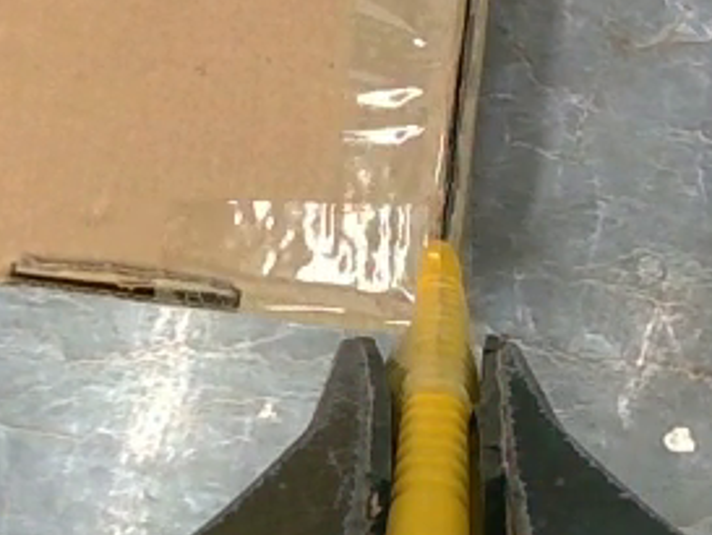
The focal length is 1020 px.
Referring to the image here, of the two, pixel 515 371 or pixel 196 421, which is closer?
pixel 515 371

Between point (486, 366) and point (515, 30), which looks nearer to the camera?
point (486, 366)

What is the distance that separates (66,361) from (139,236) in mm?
56

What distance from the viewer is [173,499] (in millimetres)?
255

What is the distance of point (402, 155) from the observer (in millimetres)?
206

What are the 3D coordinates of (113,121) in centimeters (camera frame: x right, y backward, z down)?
(-4.9, -21.4, -3.0)

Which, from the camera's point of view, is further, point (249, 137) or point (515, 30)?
point (515, 30)

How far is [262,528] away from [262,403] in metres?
0.165

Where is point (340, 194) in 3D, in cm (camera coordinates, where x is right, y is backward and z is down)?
(-0.3, -20.9, -1.5)

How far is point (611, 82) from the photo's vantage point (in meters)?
0.229

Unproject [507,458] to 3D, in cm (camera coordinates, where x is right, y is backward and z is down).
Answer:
(1.5, -10.0, 1.9)

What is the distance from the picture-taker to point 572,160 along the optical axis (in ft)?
0.762

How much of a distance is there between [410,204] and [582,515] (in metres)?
0.126

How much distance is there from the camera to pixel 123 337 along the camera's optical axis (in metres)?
0.254

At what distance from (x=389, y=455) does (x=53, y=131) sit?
13.7 centimetres

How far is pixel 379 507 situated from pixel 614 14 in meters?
0.165

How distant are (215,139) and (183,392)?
0.071 metres

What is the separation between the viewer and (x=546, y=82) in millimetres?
232

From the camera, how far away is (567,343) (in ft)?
0.775

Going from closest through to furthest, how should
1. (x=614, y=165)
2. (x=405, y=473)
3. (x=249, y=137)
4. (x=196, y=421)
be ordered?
(x=405, y=473) < (x=249, y=137) < (x=614, y=165) < (x=196, y=421)

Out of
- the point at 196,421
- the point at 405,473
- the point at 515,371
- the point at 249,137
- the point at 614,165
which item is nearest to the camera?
the point at 405,473

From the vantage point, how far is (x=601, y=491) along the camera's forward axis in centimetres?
9.1

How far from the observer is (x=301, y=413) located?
9.77 inches
